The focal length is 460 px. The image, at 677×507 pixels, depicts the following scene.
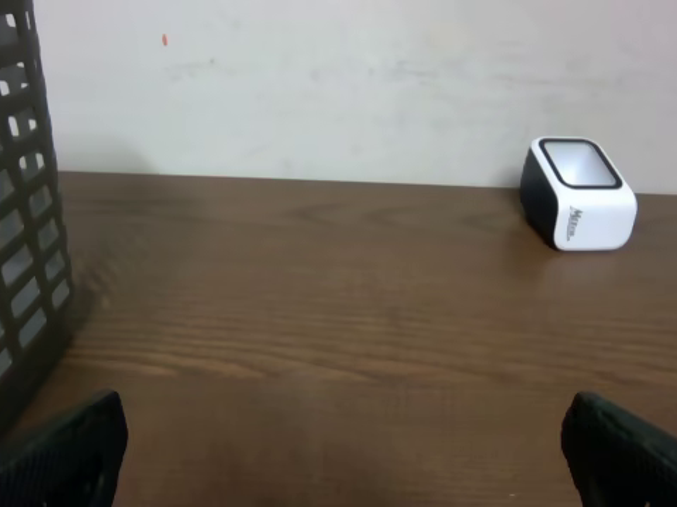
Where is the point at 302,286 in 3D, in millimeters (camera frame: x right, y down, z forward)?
(-32, 30, 414)

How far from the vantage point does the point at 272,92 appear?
1.847 feet

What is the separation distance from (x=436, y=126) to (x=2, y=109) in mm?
468

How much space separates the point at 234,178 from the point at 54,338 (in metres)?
0.349

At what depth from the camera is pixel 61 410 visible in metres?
0.290

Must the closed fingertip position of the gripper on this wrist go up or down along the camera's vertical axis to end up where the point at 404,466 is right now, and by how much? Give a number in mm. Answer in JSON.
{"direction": "down", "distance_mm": 91}

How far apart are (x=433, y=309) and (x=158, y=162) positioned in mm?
426

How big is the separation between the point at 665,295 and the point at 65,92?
703mm

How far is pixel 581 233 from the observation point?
18.65 inches

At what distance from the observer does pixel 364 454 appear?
27.2 cm

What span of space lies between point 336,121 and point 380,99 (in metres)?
0.061

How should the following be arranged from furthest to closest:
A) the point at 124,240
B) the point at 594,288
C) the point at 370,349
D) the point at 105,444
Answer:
the point at 124,240 → the point at 594,288 → the point at 370,349 → the point at 105,444

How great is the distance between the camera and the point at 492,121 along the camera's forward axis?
1.901 ft

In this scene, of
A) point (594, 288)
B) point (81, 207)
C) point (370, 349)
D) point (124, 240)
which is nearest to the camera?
point (370, 349)

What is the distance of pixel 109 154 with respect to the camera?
60.9 centimetres

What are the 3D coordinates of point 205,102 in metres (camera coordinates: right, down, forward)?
(-0.166, -0.189, 0.571)

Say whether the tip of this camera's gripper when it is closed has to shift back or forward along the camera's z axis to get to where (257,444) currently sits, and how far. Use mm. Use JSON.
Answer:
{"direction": "forward", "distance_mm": 180}

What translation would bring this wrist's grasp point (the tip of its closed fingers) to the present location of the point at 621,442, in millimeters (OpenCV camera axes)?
(47, -3, -21)

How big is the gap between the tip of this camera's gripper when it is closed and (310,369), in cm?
23.9

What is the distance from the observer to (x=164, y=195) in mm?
566

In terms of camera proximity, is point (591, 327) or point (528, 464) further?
point (591, 327)

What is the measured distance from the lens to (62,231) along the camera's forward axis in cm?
30.2

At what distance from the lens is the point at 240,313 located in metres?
0.378

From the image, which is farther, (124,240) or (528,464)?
(124,240)

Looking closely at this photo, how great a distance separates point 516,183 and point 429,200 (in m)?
0.141

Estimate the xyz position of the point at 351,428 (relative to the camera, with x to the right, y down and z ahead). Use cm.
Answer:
(0.8, 11.0, 28.7)

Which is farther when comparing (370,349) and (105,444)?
(370,349)
